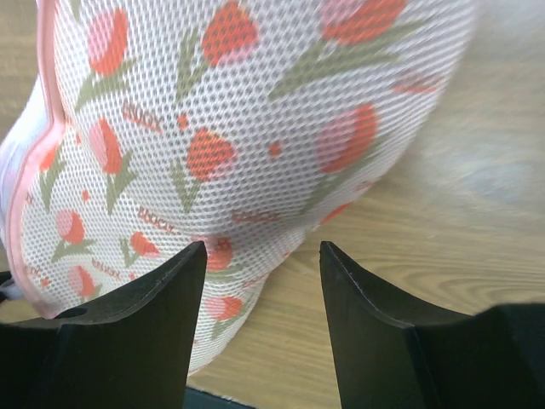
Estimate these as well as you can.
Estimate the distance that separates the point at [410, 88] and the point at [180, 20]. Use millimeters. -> 84
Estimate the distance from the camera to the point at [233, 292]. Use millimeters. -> 176
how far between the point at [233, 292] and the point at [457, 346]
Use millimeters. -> 143
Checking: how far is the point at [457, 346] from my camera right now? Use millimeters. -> 43
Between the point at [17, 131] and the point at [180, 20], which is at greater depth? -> point at [17, 131]
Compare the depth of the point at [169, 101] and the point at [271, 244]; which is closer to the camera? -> point at [169, 101]
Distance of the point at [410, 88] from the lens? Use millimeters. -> 116
